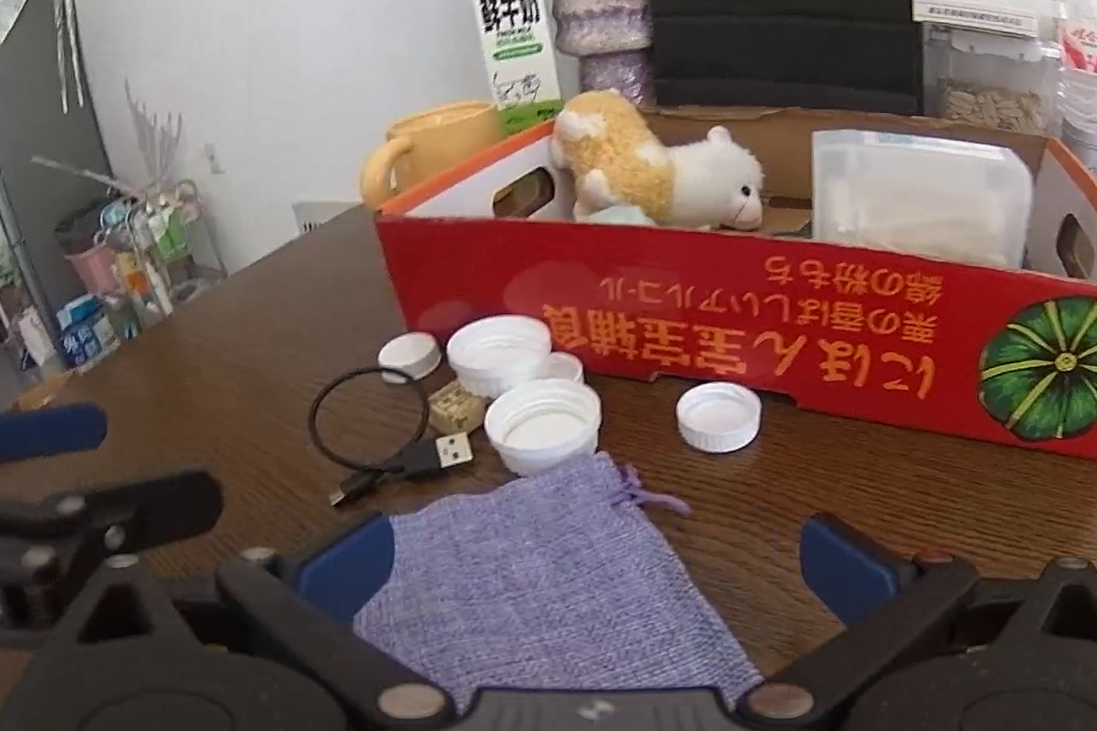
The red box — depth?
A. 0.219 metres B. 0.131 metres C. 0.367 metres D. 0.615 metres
A
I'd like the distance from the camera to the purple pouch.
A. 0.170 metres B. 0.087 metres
A
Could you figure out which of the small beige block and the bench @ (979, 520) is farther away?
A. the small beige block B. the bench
A
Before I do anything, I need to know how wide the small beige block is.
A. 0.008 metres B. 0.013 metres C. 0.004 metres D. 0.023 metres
D
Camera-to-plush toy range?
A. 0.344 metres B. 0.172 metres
A
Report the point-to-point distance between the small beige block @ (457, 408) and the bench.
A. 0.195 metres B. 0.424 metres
A
